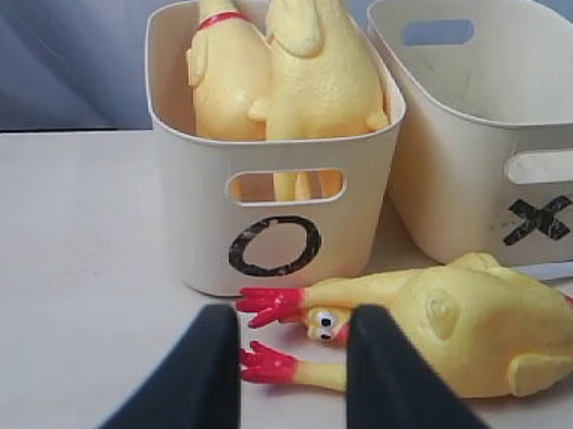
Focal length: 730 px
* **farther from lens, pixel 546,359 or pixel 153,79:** pixel 153,79
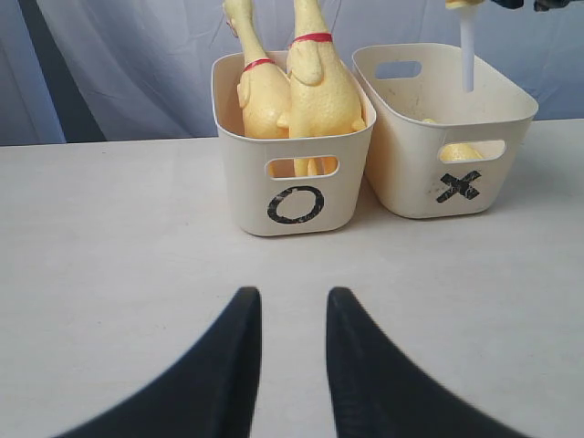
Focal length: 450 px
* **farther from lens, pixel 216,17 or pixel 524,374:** pixel 216,17
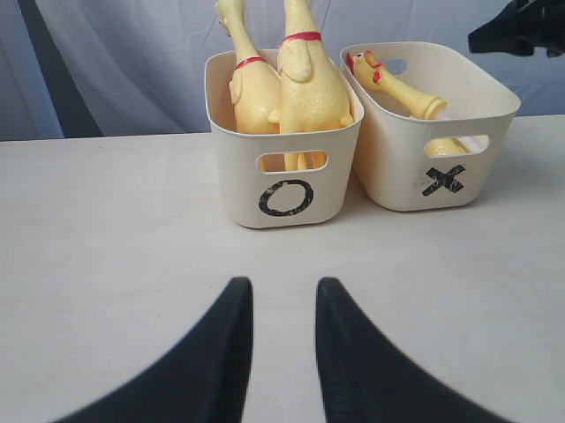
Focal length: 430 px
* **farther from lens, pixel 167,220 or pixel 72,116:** pixel 72,116
